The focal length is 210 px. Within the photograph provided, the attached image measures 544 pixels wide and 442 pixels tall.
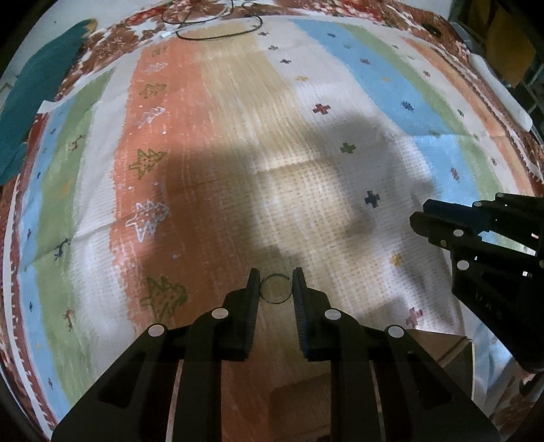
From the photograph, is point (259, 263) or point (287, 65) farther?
point (287, 65)

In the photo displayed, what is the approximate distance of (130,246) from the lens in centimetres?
14.5

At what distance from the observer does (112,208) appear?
6.05 inches

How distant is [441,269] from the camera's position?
0.488 feet

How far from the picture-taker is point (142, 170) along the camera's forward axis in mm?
167

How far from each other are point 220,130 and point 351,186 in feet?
0.437

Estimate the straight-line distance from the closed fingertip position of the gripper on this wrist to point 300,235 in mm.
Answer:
43

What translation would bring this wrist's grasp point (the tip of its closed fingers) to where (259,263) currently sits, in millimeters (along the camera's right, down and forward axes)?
(-11, -6, 20)

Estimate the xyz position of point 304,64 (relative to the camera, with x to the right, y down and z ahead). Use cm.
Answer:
(4.0, -22.0, 22.5)

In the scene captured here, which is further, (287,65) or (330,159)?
(287,65)

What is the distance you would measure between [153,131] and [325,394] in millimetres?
297

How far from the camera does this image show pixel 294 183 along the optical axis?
169 mm

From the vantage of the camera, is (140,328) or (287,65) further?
(287,65)

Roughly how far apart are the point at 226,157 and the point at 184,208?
2.27 inches

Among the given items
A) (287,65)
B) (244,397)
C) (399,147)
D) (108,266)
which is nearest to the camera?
(244,397)

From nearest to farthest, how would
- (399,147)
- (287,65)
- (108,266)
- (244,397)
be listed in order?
(244,397) → (108,266) → (399,147) → (287,65)

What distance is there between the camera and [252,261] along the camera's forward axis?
150 mm

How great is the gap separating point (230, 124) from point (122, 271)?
0.552 ft

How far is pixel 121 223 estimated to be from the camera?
0.150 meters

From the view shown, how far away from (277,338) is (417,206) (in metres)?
0.169

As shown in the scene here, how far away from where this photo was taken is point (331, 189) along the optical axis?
0.554ft

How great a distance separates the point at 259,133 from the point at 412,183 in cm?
15.8

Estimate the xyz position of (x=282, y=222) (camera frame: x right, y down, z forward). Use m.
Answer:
(0.005, -0.002, 0.160)

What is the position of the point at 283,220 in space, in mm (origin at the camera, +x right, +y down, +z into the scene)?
(6, -3, 160)

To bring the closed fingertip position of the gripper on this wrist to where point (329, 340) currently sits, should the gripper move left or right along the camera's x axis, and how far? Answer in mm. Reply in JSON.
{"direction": "right", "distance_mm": 20}

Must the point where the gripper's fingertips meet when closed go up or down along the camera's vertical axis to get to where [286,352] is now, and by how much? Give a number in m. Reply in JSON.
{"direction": "down", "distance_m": 0.058}

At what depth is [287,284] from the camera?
147 mm
